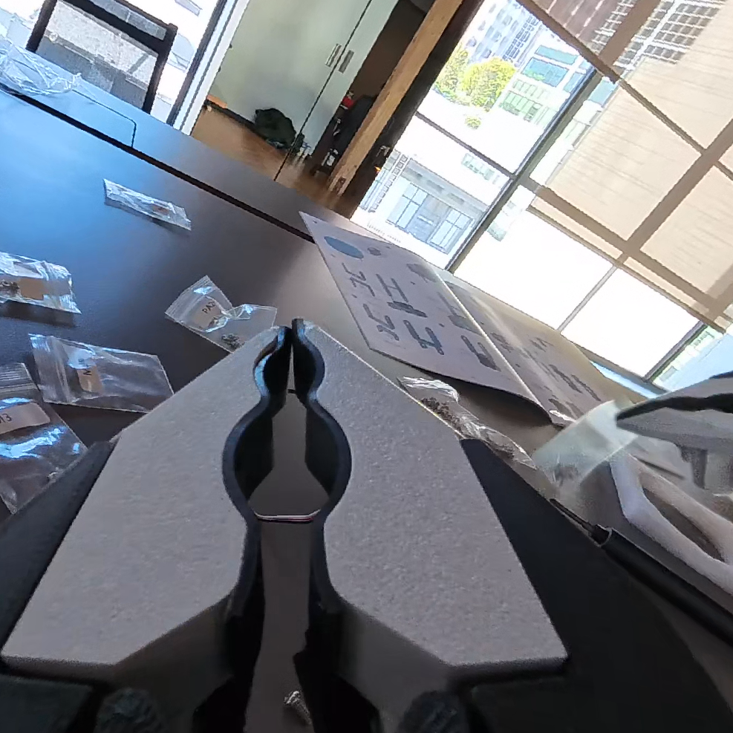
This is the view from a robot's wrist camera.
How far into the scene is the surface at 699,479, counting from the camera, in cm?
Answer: Depth: 40.5 cm.
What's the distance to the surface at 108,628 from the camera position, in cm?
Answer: It's about 6.4 cm away.
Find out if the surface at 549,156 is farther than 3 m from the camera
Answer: Yes
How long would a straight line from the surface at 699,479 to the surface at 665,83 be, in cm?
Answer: 443.1 cm
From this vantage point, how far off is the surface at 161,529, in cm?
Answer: 7.7 cm, roughly.
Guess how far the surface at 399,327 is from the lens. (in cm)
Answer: Close to 53.3 cm.
